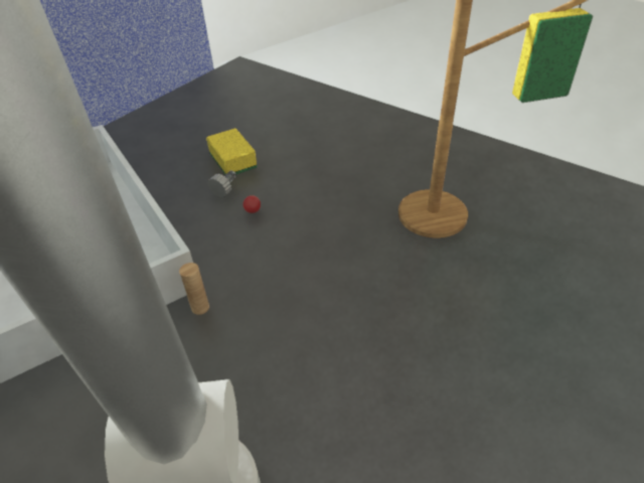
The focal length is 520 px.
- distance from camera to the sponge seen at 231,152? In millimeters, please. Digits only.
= 919
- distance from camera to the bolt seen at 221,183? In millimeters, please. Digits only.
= 860
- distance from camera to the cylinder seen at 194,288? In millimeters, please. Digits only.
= 665
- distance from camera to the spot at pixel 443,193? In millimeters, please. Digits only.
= 851
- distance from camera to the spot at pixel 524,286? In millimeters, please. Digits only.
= 718
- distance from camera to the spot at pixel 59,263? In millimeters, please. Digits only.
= 228
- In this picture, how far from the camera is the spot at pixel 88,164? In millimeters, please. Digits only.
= 216
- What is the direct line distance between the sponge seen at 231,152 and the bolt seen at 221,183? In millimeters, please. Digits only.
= 86
